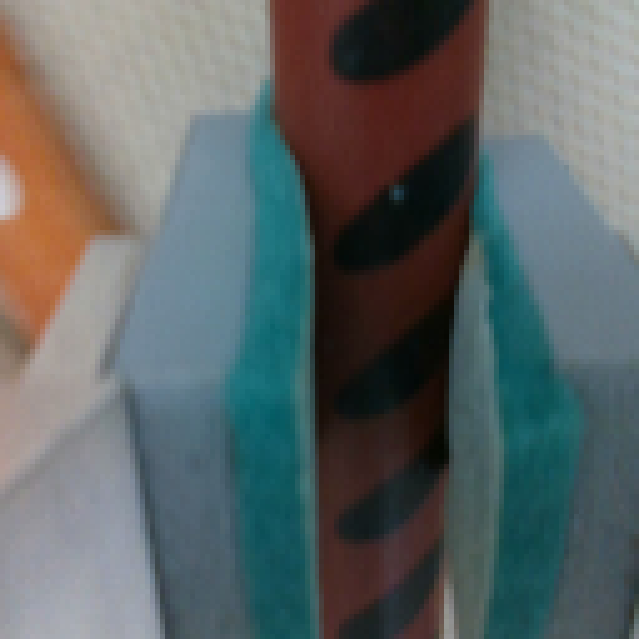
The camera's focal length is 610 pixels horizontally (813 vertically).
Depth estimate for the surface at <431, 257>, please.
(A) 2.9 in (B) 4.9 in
A
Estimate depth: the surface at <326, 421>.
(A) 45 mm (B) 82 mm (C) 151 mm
B
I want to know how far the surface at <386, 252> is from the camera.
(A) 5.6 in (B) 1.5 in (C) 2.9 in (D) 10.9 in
C
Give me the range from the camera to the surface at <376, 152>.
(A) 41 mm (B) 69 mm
B
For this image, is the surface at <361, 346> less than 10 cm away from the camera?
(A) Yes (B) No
A
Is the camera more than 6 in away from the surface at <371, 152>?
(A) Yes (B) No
B
